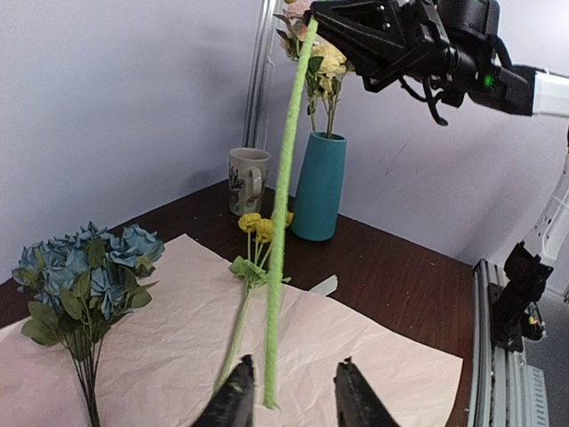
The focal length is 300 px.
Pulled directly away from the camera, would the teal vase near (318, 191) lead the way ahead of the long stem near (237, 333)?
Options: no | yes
yes
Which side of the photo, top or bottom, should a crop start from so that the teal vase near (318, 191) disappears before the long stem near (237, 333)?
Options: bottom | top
top
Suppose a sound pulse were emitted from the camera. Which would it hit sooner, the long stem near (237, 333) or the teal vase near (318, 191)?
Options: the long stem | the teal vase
the long stem
